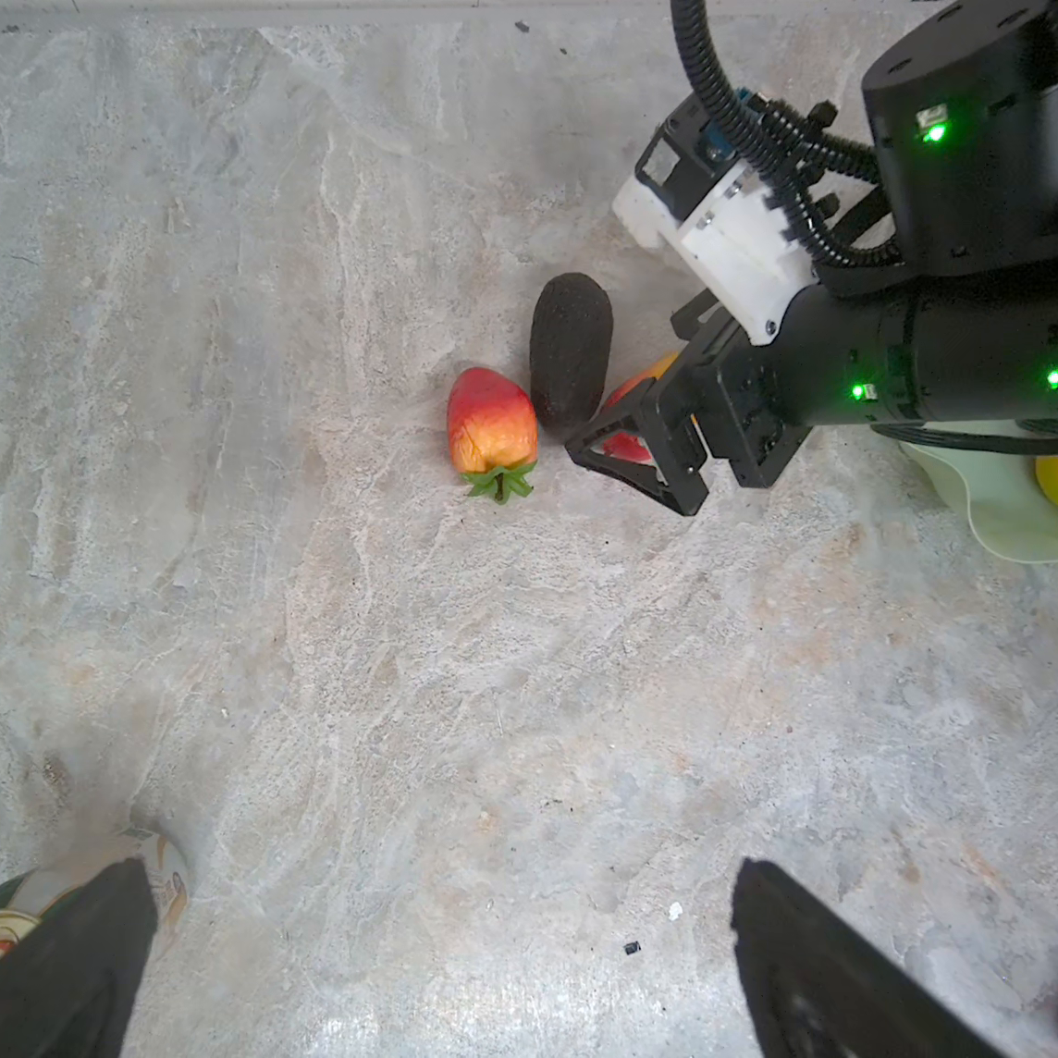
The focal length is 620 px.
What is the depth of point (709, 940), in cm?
33.5
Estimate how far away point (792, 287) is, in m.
0.237
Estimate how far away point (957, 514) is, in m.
0.368
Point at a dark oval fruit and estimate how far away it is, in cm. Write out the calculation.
Location: (572, 315)
Edges: (530, 350), (609, 350)
Span in the image = 609 − 530 = 79 px
Physical span ≈ 4.7 cm
Depth = focal length × physical span / span in the image = 620 × 4.7 / 79 = 36.9 cm
